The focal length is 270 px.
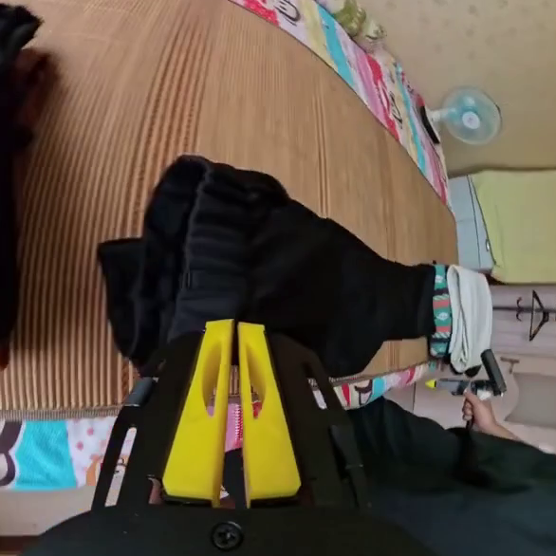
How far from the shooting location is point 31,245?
6.70 inches

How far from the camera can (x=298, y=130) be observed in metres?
0.418

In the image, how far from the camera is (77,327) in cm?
19.4

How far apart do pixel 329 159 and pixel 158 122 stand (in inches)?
12.08

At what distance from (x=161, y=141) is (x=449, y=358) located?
36.16 inches

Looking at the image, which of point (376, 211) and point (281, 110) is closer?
point (281, 110)

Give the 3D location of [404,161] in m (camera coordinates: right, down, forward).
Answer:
(0.407, -0.379, 0.786)

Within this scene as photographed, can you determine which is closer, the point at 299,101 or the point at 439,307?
the point at 299,101

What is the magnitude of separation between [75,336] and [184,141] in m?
0.237

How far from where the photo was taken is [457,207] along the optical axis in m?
1.794

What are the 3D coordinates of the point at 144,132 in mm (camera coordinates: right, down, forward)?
(-135, -163, 247)

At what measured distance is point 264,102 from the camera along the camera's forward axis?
14.72 inches

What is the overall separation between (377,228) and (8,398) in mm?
665

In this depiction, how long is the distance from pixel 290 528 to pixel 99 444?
0.269m

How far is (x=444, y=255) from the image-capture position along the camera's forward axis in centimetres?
100.1

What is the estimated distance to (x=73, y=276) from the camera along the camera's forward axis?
0.196 metres

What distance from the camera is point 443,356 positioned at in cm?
75.9

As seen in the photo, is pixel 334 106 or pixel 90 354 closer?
pixel 90 354

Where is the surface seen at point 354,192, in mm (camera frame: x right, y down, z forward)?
(152, -172, 519)

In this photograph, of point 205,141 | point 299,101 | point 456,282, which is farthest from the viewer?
point 456,282

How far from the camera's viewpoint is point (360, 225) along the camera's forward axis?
52.0 centimetres

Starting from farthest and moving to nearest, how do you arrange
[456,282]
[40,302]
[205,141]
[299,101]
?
[456,282]
[299,101]
[205,141]
[40,302]

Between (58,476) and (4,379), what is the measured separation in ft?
0.391
